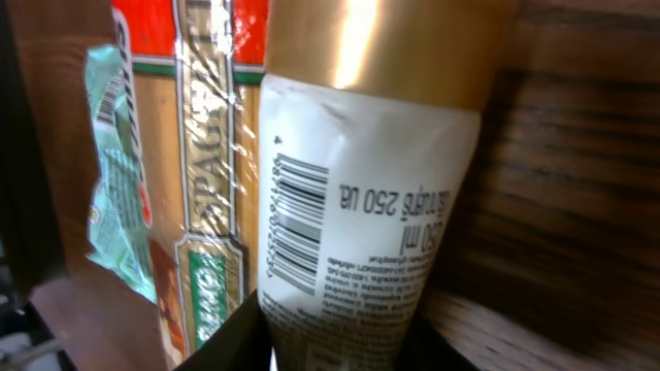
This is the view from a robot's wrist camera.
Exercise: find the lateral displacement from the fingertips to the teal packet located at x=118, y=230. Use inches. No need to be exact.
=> Left by 4 in
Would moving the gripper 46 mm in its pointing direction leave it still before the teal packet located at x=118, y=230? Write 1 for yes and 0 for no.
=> 1
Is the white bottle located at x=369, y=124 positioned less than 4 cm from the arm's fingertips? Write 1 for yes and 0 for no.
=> 0
